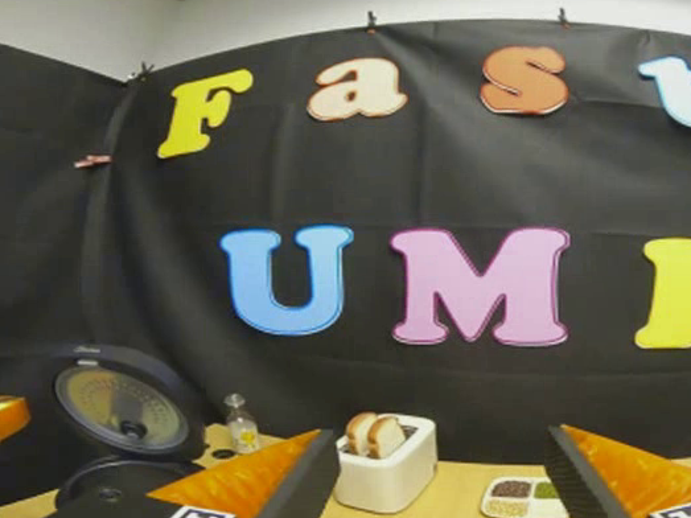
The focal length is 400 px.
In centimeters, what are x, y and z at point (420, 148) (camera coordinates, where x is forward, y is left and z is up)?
(78.8, -14.4, 26.0)

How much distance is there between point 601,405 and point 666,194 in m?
0.521

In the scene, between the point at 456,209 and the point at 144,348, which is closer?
the point at 456,209

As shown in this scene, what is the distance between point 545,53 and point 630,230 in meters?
0.485

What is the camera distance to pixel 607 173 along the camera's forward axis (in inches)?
25.37

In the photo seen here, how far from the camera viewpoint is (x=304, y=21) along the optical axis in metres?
0.913

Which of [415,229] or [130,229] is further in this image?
[130,229]

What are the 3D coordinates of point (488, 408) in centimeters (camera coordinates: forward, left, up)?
(73.5, -28.4, -35.1)

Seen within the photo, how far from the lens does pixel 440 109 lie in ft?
2.524

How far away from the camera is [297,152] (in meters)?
0.896

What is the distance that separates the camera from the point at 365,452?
0.575m

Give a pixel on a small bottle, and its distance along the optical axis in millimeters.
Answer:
(239, 422), 776 millimeters

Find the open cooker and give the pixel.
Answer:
(122, 411)

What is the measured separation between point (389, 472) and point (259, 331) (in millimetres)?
528

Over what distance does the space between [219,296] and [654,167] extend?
1.059 m

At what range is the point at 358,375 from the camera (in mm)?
847

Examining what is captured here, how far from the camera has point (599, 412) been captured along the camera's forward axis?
0.643 m

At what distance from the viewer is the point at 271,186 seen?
92.0cm
